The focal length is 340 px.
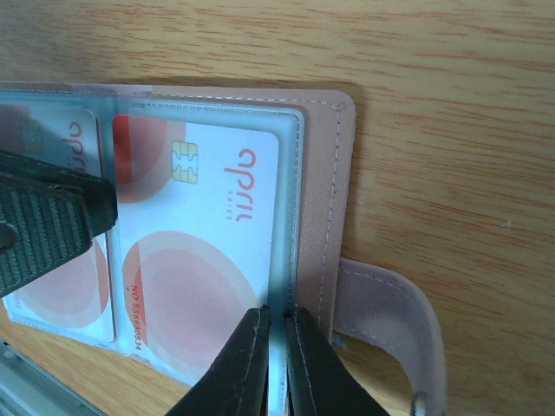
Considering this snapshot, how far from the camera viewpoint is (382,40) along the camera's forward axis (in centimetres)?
7.3

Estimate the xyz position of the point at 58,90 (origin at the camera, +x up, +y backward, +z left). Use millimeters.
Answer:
(39, -113, 73)

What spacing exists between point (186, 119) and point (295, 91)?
0.099ft

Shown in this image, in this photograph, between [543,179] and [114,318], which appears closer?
[543,179]

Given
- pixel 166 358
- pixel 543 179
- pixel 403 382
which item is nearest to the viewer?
pixel 543 179

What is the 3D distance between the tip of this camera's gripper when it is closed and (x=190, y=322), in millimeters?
31

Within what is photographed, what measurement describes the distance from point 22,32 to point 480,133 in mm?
153

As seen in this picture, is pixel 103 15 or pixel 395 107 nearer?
pixel 395 107

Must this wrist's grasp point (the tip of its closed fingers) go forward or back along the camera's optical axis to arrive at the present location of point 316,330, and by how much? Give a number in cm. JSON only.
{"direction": "back", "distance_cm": 1.8}

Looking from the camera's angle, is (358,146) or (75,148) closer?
(358,146)

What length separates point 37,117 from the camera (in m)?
0.112

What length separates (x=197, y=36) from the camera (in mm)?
92

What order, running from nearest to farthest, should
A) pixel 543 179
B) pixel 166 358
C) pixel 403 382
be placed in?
pixel 543 179
pixel 403 382
pixel 166 358

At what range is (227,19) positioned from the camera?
0.087 metres

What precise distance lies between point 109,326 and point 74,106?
0.078 meters

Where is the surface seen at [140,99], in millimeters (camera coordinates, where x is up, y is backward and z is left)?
(30, -96, 38)

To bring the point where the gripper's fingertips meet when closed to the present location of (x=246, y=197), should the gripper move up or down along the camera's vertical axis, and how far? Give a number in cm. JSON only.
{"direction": "up", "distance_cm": 3.6}

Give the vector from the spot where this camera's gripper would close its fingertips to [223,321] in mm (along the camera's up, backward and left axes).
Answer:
(-1, -7, 16)

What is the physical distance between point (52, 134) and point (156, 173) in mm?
44

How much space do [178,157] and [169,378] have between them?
92mm

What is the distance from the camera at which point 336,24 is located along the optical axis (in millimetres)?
76

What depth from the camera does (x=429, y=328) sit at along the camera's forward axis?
8.1 centimetres

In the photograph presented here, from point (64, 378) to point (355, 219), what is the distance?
17.6 centimetres

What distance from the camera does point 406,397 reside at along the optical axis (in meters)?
0.090

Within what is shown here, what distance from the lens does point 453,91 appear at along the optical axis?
6.9 centimetres

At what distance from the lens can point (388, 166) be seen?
7.8 cm

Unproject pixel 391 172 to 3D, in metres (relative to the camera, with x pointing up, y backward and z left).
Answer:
(0.007, -0.078, -0.027)
